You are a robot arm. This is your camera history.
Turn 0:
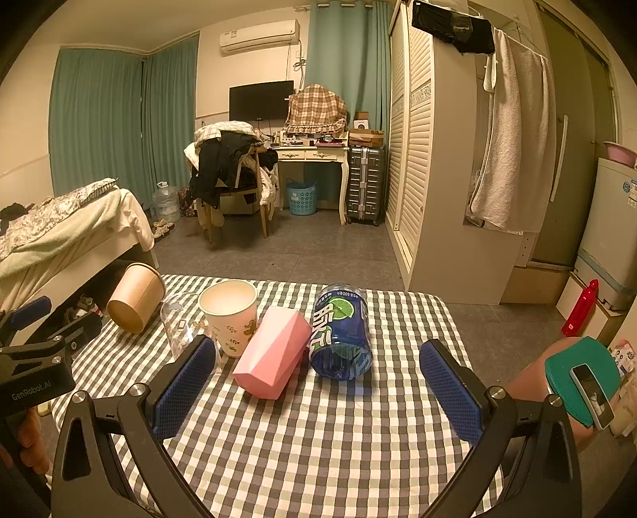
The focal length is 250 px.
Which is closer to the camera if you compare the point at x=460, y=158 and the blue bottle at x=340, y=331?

the blue bottle at x=340, y=331

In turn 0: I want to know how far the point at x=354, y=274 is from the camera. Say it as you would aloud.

one hundred forty-five centimetres

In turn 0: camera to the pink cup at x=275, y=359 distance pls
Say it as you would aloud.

twenty-three centimetres

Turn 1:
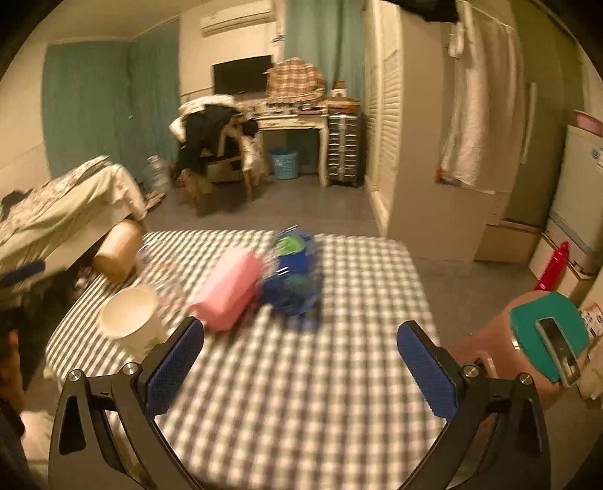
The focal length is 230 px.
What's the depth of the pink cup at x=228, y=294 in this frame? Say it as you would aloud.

twenty-four centimetres

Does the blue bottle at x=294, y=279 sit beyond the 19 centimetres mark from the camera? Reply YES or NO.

YES

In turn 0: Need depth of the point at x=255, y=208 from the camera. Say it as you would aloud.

two hundred twenty-six centimetres

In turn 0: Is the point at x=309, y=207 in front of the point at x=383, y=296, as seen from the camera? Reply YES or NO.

NO

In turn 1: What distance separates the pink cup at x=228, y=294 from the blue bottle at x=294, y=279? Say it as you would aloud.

seven centimetres

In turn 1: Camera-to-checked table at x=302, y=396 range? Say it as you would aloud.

eighteen centimetres

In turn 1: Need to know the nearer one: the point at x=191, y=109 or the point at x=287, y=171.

the point at x=191, y=109

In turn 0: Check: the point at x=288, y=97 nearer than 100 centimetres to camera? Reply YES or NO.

NO

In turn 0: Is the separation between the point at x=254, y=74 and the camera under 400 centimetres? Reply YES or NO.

YES

